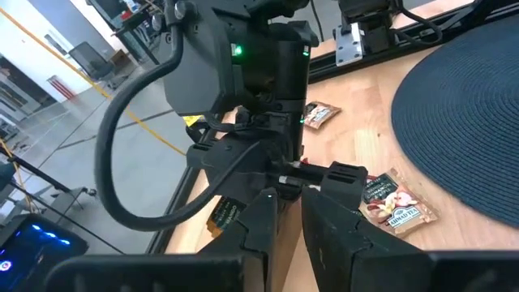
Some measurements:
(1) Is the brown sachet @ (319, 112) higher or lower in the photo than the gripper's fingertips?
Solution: Higher.
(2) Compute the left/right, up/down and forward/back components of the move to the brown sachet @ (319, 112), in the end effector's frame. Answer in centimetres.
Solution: 9.2cm to the right, 4.3cm down, 36.4cm forward.
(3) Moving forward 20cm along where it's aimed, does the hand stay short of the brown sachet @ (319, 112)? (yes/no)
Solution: Yes.
